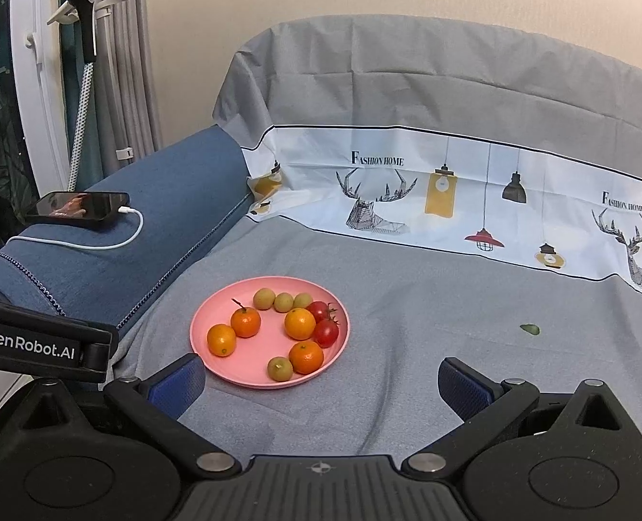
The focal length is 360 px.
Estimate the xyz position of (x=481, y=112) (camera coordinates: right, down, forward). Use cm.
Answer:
(34.0, -31.6, 66.3)

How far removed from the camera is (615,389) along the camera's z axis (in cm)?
33.0

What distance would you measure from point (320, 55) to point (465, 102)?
331mm

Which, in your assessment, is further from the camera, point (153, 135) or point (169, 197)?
point (153, 135)

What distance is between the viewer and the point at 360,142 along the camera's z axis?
0.755 metres

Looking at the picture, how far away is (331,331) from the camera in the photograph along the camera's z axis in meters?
0.427

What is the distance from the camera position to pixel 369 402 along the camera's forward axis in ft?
1.190

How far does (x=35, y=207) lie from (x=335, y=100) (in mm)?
619

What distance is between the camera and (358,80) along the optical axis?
70.4cm

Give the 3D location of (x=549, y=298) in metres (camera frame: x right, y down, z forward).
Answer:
(0.371, 0.059, 0.497)

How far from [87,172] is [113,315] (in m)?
0.654

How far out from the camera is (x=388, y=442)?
311 mm

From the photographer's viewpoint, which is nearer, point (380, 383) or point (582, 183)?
point (380, 383)

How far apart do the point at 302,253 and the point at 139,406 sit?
54.5 centimetres

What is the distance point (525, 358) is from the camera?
40.1 centimetres

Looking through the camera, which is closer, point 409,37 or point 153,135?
point 409,37

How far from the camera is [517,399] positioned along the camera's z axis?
0.076m

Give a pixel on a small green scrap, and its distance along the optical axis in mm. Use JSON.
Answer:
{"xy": [530, 329], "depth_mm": 446}
